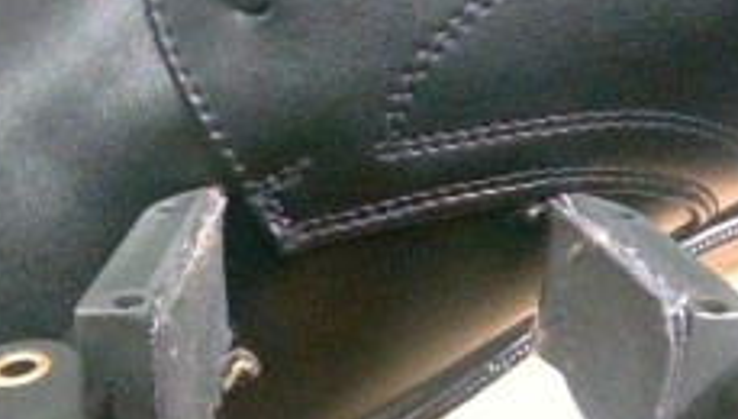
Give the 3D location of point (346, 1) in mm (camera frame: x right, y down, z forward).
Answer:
(-3, -26, 90)

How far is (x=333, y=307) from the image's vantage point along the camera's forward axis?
103mm

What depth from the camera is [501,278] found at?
0.110 m

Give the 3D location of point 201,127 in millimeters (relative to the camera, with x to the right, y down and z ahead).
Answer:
(-23, -11, 93)

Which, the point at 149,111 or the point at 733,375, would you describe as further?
the point at 149,111

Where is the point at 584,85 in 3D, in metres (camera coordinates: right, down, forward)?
(0.029, -0.016, 0.095)

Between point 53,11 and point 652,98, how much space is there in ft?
0.278

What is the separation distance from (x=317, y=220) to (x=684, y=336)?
0.047 metres

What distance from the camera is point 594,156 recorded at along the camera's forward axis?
10.1cm

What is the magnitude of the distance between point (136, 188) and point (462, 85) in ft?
0.152

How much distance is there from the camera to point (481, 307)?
114mm

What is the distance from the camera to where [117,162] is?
9.4 centimetres

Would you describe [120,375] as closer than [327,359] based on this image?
Yes

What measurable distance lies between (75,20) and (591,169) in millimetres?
75

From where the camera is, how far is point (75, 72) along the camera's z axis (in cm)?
9.4

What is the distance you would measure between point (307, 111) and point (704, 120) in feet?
0.188

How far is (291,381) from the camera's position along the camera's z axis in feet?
0.357

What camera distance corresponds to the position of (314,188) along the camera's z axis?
0.313 feet

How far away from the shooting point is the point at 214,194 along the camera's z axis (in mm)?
94

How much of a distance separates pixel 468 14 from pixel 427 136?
16 millimetres
